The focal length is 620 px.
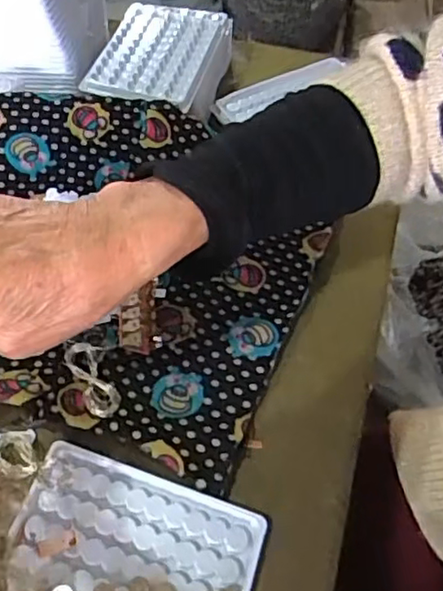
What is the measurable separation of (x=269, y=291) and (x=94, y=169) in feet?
0.536

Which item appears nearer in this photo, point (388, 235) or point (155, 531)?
point (155, 531)

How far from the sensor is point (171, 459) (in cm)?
36.9

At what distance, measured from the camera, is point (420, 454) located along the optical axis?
19.44 inches

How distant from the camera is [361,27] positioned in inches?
73.37

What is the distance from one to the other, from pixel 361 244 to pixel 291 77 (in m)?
0.192

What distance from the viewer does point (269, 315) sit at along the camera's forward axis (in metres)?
0.433

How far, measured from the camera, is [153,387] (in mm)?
401

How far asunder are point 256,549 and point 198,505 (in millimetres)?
38

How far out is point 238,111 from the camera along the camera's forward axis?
54.1 centimetres

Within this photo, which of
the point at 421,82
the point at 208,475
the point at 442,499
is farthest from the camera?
the point at 442,499

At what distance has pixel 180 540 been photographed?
1.155 feet

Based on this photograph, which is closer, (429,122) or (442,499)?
(429,122)

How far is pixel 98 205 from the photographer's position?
29.1 cm

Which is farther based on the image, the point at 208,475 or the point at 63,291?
the point at 208,475

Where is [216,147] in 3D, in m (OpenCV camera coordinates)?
(-0.003, -0.077, 0.317)

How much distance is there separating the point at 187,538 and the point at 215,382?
3.62 inches

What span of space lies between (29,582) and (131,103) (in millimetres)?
328

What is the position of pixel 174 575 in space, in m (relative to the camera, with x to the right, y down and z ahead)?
(-0.025, 0.144, 0.343)

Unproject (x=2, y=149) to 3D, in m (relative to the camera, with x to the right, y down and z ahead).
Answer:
(-0.164, -0.109, 0.446)

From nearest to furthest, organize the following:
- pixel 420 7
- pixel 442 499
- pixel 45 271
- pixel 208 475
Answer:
pixel 45 271 < pixel 208 475 < pixel 442 499 < pixel 420 7

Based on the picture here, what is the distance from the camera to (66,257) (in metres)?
0.270
